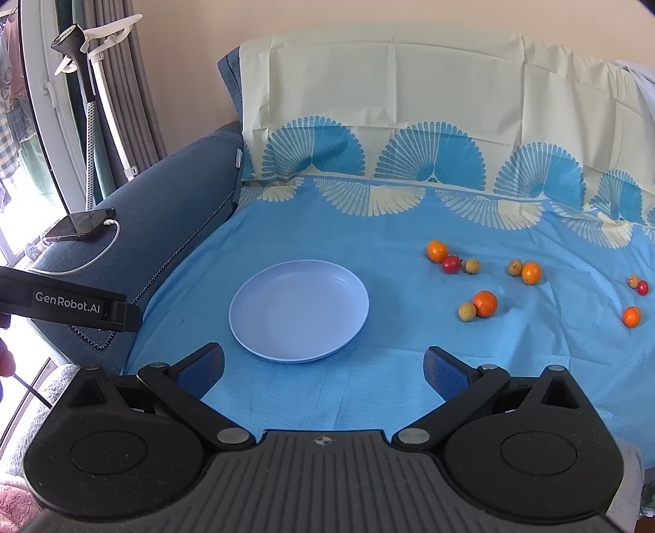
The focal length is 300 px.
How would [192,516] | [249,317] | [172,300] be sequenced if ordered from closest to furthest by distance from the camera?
[192,516] < [249,317] < [172,300]

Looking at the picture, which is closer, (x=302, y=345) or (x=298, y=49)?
(x=302, y=345)

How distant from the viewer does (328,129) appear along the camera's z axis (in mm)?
669

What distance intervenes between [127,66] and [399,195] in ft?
3.349

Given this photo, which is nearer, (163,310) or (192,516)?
(192,516)

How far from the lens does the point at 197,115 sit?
3.009 feet

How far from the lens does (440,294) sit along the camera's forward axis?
17.41 inches

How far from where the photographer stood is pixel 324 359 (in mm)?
376

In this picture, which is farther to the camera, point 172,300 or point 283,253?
point 283,253

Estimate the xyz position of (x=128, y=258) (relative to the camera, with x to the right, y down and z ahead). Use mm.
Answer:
(-314, -28, 416)

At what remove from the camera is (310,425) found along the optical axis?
1.013 ft

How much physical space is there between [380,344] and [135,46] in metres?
1.239

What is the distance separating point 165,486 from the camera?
38mm

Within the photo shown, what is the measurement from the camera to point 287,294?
464mm

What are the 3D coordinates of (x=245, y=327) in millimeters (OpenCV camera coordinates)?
(-110, 72, 411)

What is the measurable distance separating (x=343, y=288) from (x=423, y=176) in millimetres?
399

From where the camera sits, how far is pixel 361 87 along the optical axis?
0.609 m

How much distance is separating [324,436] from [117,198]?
0.590m

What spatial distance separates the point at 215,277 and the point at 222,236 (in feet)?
0.364

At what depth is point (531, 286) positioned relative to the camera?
423mm

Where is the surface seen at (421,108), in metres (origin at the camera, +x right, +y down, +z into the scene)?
(0.221, -0.380, 0.603)

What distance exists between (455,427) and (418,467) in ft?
0.059

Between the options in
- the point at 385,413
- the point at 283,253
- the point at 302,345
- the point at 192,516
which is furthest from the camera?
the point at 283,253
